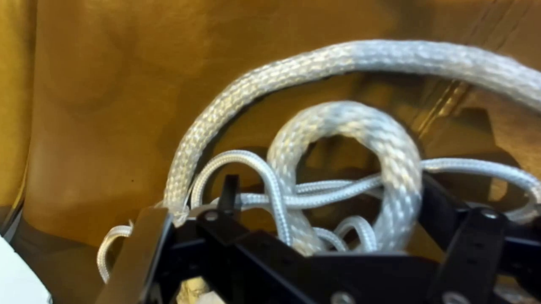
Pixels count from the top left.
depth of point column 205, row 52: 16.4 centimeters.
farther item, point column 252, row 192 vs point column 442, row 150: Point column 252, row 192.
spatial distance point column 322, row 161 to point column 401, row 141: 4.1 centimeters.
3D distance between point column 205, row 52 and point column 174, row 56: 1.9 centimeters.
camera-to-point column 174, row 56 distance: 17.0 centimeters.
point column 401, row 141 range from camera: 13.3 centimeters.
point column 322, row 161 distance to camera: 16.0 centimeters.
